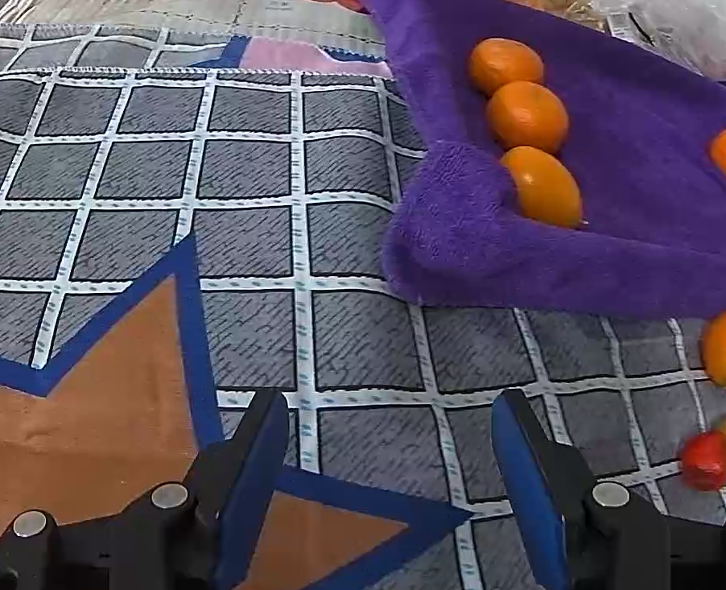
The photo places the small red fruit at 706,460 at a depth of 5.7 inches.
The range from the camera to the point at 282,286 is 6.5 inches.
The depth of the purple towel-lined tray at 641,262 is 6.6 inches.
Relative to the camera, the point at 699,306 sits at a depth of 7.5 inches.
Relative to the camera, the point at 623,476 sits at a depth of 6.0 inches.
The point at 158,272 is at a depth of 6.2 inches.
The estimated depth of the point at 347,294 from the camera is 6.5 inches.
